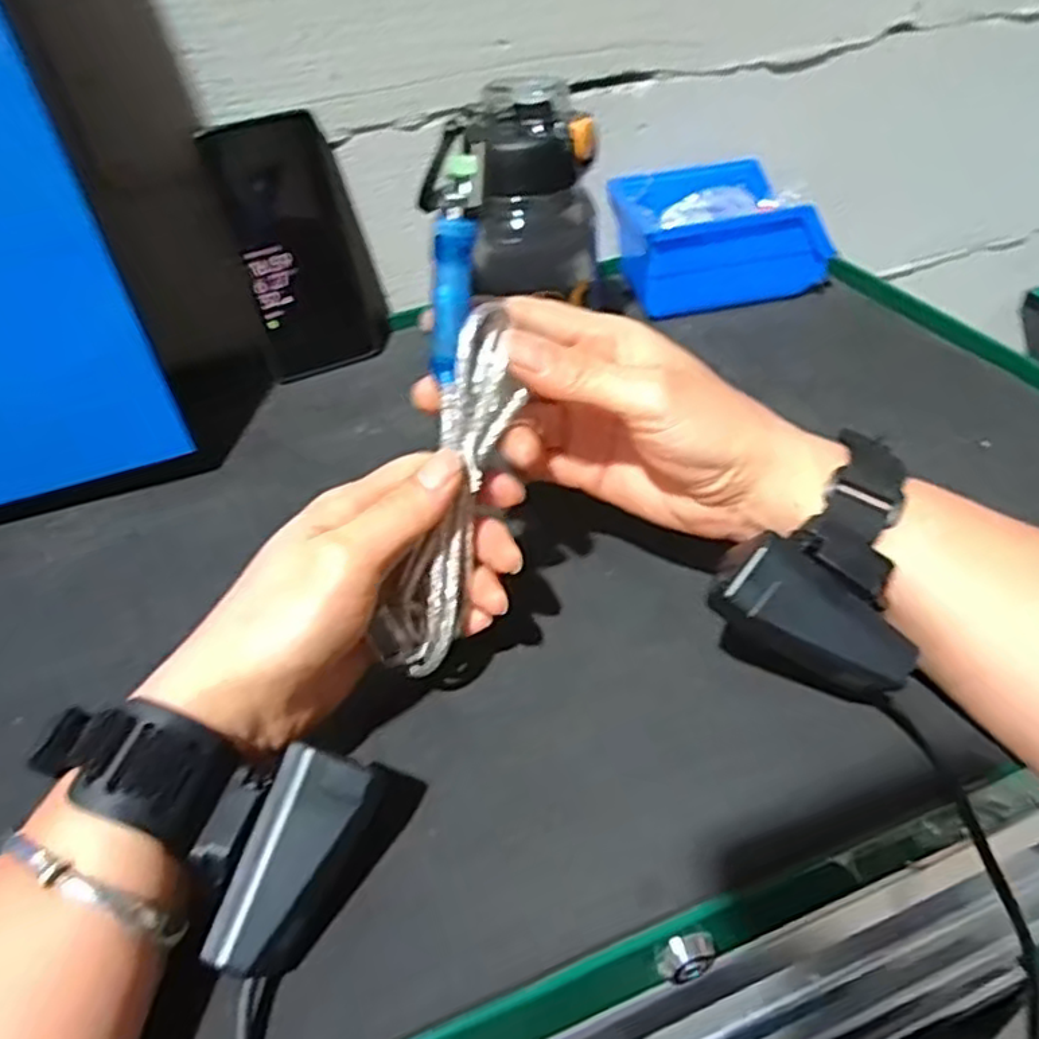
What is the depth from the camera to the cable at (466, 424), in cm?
30.9
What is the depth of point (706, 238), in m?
0.561
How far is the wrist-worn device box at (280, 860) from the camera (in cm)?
25.2
